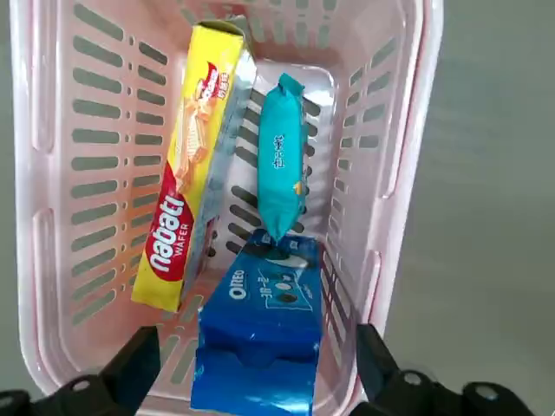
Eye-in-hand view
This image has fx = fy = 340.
> Pulled directly away from the camera, would the blue pouch lead the way ahead of the yellow packet at 186,213?
no
> If someone viewed this photo upside down, would the blue pouch look higher than the yellow packet at 186,213 to them?
yes
> Would a left-to-right scan of this photo reach the yellow packet at 186,213 before the slim teal packet at 284,169?
yes
> Lowering the maximum range of a depth filter until one of the yellow packet at 186,213 or the blue pouch is dropped, which goes first?
the yellow packet
